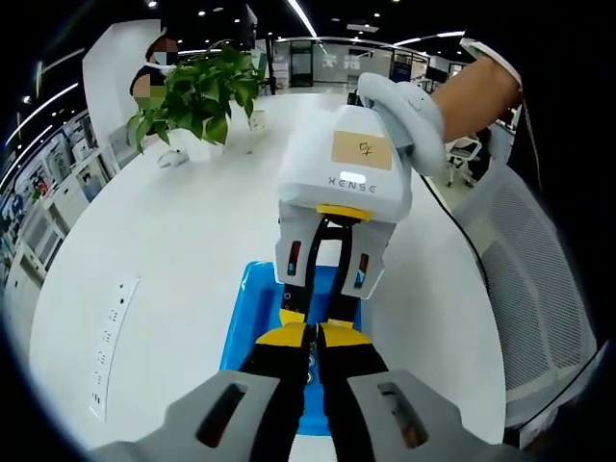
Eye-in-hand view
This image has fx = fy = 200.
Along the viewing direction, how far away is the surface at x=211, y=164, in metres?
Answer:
0.500 metres
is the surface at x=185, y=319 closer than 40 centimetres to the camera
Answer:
Yes
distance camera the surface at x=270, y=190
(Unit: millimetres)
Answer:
399 millimetres
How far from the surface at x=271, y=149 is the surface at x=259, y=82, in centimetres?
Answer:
20.1 centimetres
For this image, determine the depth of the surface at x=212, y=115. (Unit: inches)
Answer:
15.2 inches
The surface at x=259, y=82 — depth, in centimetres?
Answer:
40.8 centimetres
